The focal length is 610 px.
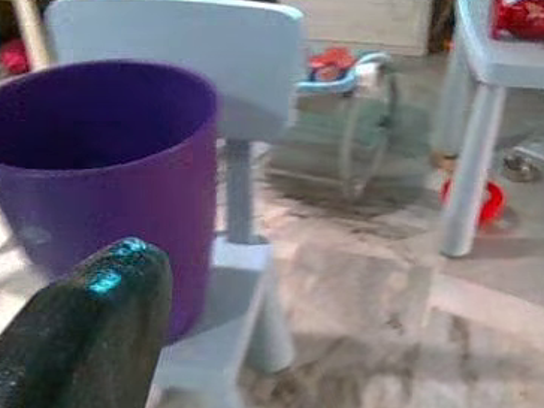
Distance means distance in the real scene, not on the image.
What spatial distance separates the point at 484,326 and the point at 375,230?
360 mm

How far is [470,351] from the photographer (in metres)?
1.093

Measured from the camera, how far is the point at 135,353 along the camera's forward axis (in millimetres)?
86

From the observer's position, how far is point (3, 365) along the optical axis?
0.064 m

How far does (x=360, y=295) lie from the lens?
1.232m

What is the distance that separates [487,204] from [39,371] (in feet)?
4.584

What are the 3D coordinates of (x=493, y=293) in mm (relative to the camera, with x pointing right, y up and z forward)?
(460, -186, 1215)

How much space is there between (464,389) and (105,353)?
1.062m

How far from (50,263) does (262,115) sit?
0.365 m

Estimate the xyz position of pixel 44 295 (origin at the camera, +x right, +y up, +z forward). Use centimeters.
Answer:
(-2.9, -1.2, 7.9)

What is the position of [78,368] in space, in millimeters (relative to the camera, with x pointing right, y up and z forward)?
(-21, -18, 66)

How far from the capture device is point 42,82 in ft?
2.627

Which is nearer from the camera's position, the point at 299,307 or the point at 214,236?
the point at 214,236

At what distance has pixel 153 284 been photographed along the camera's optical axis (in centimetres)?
9.3

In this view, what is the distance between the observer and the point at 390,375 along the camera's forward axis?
1.059m

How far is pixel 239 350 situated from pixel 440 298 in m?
0.584

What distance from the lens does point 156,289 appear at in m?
0.096

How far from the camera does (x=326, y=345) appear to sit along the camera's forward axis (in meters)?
1.127

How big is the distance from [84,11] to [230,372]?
548 mm
